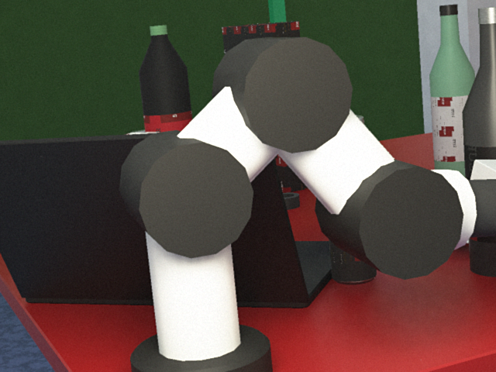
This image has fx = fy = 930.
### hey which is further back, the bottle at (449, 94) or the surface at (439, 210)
bottle at (449, 94)

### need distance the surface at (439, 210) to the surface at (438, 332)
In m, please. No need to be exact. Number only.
0.18

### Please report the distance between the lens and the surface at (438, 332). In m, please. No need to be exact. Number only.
0.91

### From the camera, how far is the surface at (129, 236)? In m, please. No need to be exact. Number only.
1.02

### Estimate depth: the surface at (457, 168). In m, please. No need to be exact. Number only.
1.58

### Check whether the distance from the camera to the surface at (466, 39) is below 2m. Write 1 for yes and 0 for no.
0

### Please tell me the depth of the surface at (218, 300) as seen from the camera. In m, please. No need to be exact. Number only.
0.79

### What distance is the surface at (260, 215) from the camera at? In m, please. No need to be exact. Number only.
0.95

